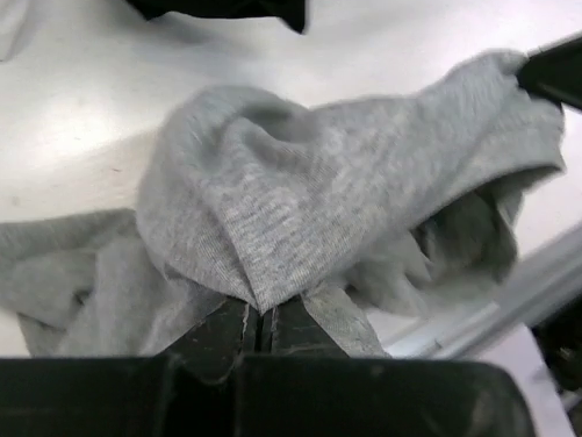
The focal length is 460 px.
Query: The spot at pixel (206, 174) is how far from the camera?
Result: 13.2 centimetres
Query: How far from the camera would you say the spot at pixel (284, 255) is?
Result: 11.5 centimetres
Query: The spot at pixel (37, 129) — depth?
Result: 30.8 centimetres
